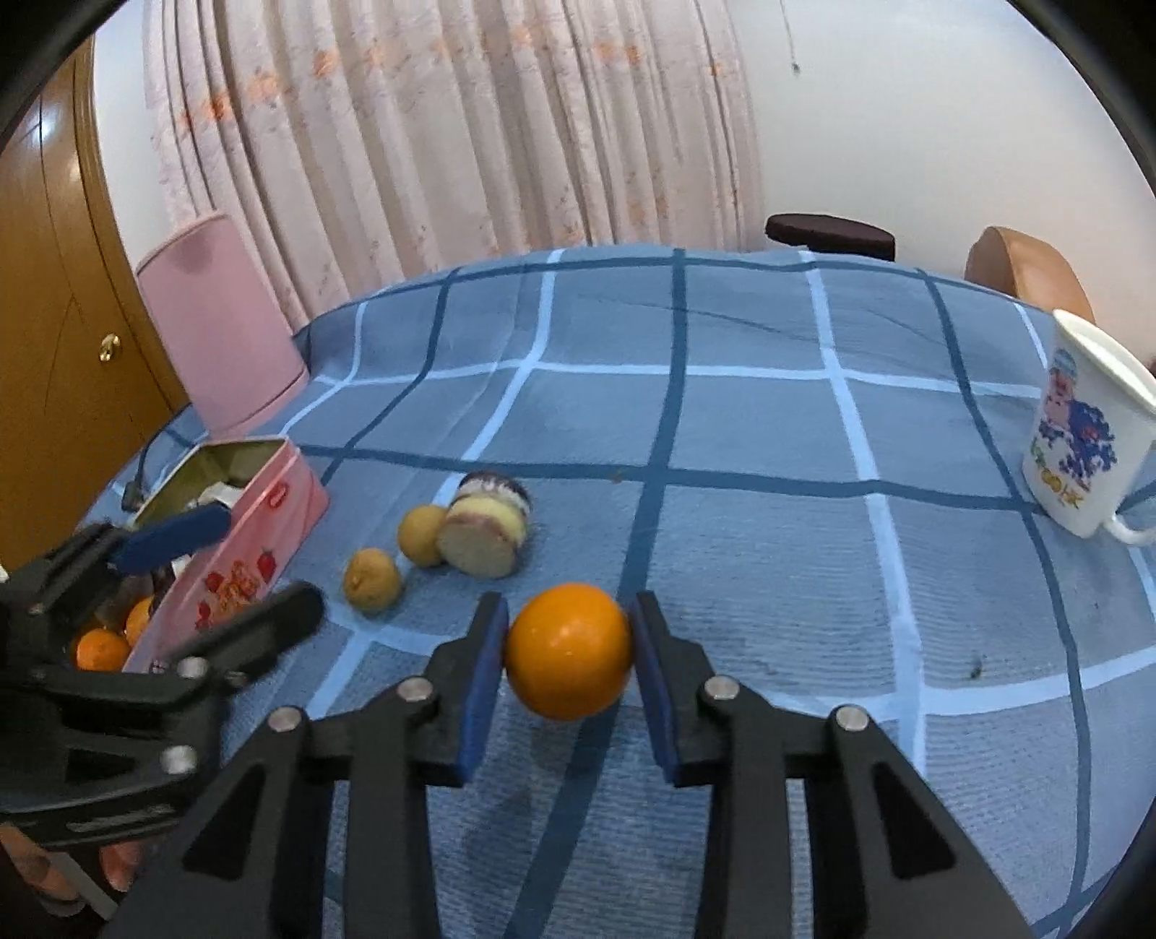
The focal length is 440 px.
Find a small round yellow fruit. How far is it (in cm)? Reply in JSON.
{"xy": [419, 529], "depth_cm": 18.0}
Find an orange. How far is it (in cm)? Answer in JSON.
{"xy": [568, 647], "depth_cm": 10.4}
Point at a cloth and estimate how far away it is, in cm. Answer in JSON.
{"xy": [788, 445], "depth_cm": 20.3}
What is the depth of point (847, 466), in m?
0.183
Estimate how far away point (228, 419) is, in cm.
35.3
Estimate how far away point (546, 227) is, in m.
1.224
